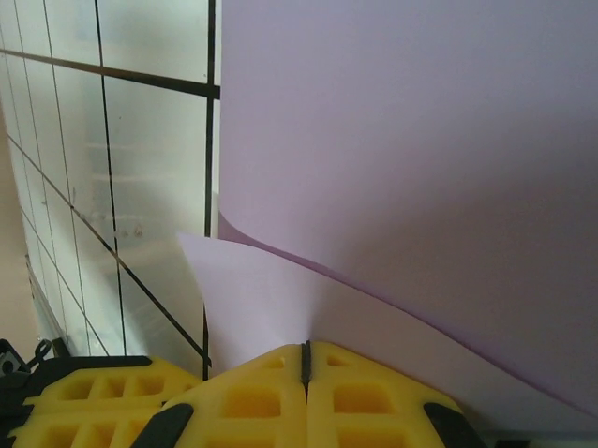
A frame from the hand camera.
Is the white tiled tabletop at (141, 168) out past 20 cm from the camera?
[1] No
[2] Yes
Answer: 1
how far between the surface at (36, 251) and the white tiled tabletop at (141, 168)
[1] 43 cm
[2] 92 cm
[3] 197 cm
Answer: 1
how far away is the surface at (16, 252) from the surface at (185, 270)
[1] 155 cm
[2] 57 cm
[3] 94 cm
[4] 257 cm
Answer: 2
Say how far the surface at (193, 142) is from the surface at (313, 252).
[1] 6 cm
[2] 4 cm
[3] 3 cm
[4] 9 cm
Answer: 1
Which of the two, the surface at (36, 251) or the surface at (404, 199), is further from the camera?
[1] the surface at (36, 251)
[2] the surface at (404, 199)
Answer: 1
